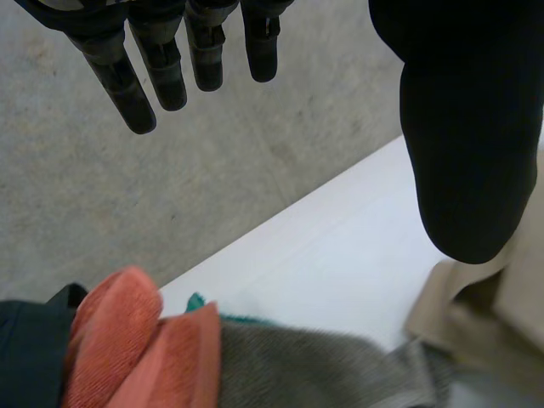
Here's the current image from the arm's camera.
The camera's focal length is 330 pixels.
Identify whichever of the surface at (355,39) and the surface at (44,266) lies farther from the camera.
The surface at (355,39)

Identify whichever of the surface at (274,95) and the surface at (354,287) lies farther from the camera.
The surface at (274,95)

Identify whichever of the surface at (189,284) and the surface at (304,120) lies farther from the camera.
The surface at (304,120)

I want to know how far the surface at (87,269) is from the camera. Give it in cm.
~54.5 cm

What is the direct line distance between the surface at (355,39) and the surface at (87,269)? Give it in cm.
~66.2 cm

Measure how far the surface at (354,287) and the surface at (274,95) are from each other. Give it in cm.
~38.8 cm

